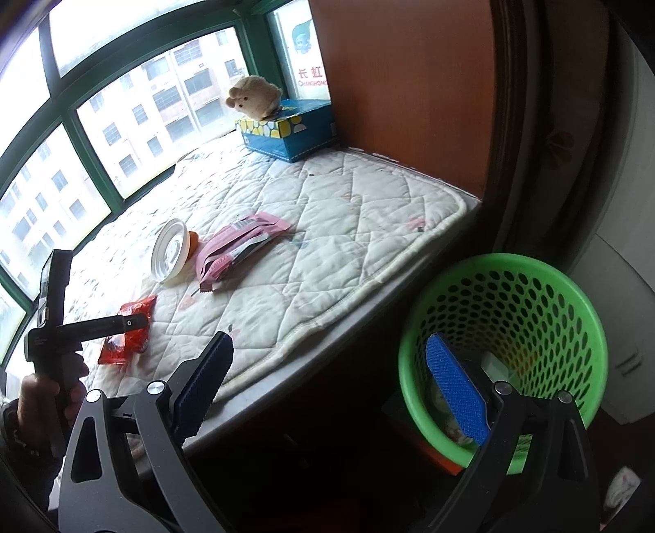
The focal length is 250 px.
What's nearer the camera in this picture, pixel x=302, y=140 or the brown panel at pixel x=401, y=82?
the brown panel at pixel x=401, y=82
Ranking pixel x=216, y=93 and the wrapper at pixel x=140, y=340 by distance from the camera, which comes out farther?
pixel x=216, y=93
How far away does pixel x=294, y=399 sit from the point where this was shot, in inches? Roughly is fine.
9 in
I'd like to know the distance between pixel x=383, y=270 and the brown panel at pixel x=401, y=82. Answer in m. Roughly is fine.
0.25 m
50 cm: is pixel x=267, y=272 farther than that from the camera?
no
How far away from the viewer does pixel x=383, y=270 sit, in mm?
240 mm
